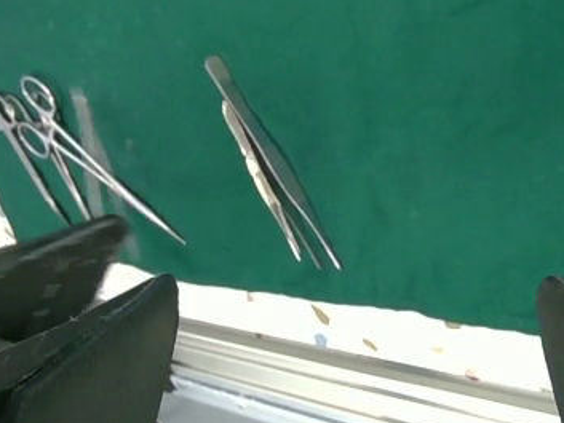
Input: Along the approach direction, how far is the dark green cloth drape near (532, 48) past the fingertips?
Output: 127 mm
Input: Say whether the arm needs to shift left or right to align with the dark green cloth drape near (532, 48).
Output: right
